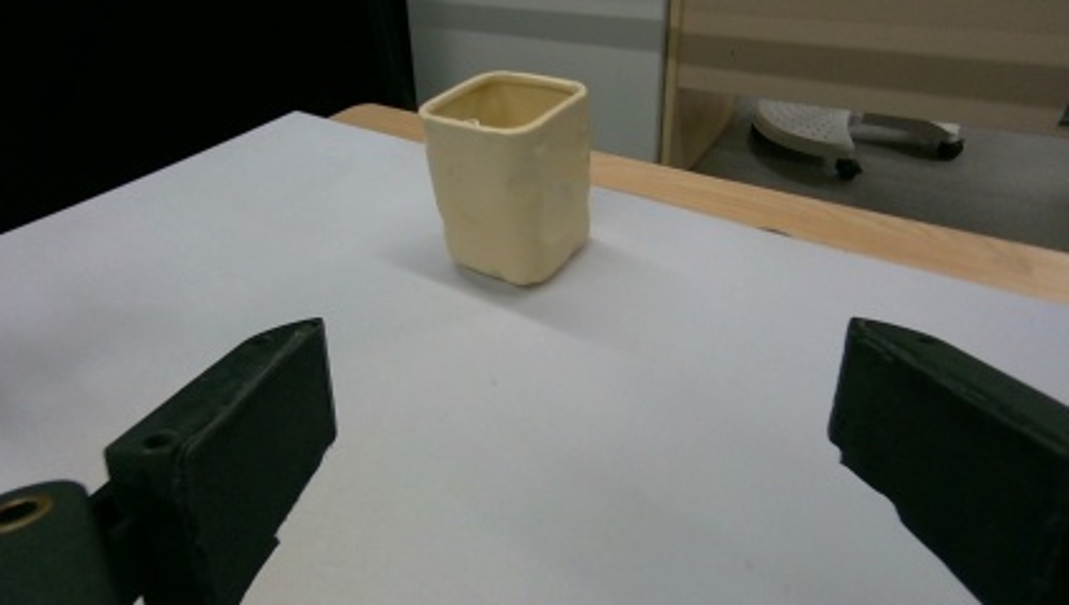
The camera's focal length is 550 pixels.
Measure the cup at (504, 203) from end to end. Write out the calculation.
Actual span ≈ 13.4 cm
Endpoints: (504, 71), (504, 278)
Span in the image = 278 - 71 = 207 px
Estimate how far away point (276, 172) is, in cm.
52.6
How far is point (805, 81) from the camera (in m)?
1.247
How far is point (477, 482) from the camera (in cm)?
24.9
